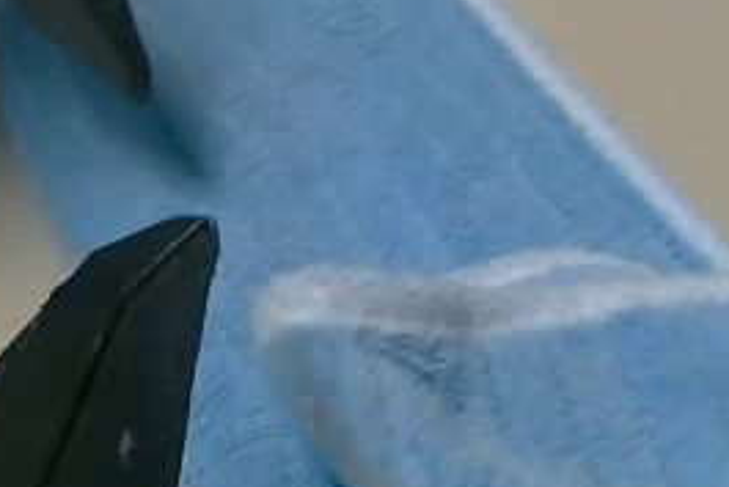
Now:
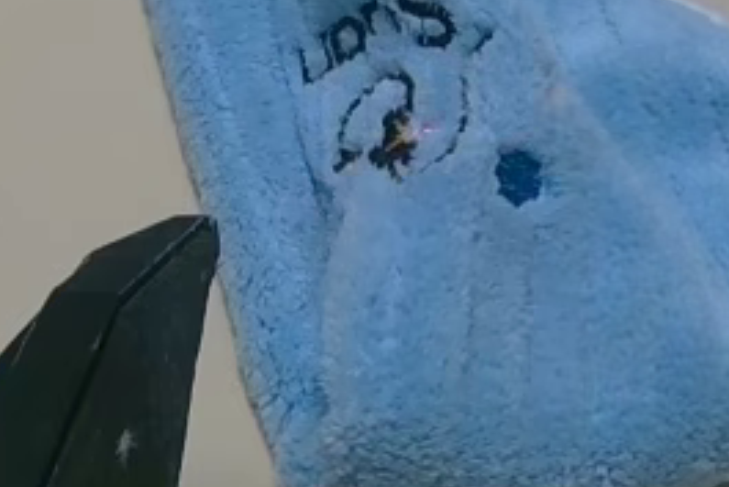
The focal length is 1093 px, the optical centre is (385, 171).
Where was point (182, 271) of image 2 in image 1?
on the gripper
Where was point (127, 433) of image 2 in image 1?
on the gripper
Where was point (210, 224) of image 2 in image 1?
on the gripper
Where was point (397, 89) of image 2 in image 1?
out of view
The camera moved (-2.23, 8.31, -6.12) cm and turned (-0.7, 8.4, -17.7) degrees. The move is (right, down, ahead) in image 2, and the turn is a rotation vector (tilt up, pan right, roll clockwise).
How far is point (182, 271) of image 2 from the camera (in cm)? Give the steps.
Match in image 1: it moves with the camera, so can't triangulate
Depth ≈ 11.2 cm
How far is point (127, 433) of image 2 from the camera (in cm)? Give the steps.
Match in image 1: it moves with the camera, so can't triangulate
Depth ≈ 9.8 cm
